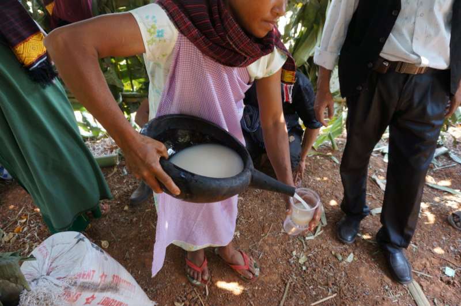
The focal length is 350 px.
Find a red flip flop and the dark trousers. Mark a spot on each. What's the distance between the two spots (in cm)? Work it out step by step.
Red flip flop: at (243, 266), depth: about 159.5 cm
Dark trousers: at (406, 146), depth: about 148.5 cm
Gap across the image: about 88.2 cm
Depth gap = 159.5 - 148.5 = 11.0 cm
Total distance = sqrt(gap across the image^2 + depth gap^2) = sqrt(88.2^2 + 11.0^2) = 88.9 cm
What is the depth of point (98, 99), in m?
0.877
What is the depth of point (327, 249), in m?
1.774
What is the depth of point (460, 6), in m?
1.253
